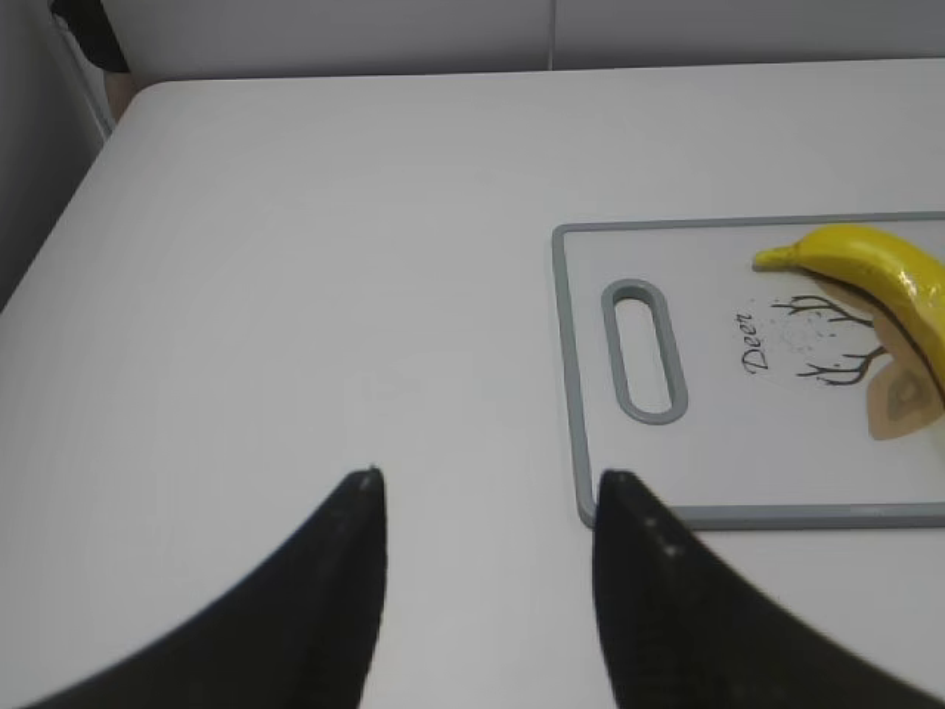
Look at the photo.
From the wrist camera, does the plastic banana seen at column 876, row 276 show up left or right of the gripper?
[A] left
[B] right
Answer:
B
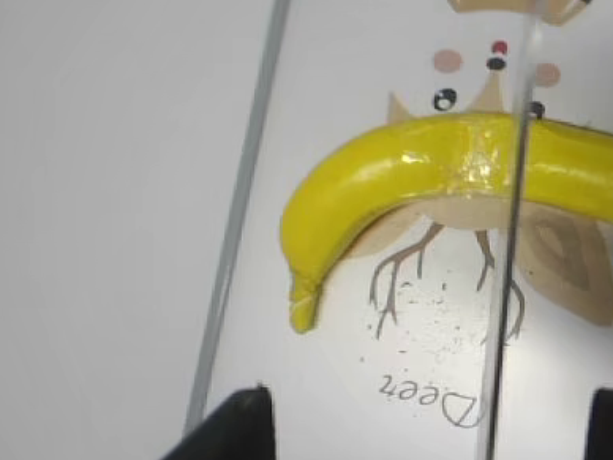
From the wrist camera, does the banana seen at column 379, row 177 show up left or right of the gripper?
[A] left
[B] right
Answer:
A
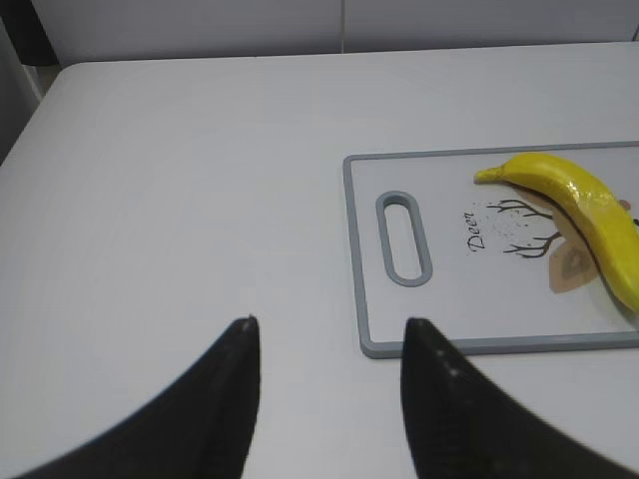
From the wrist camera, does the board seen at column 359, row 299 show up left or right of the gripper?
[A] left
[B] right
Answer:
B
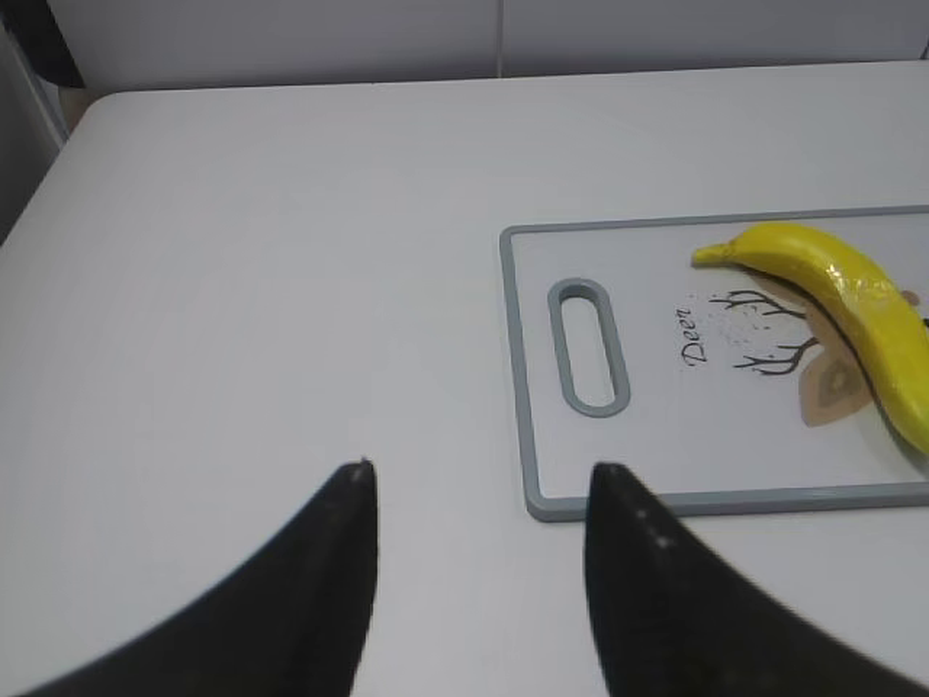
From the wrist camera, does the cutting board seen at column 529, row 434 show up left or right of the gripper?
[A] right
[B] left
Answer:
A
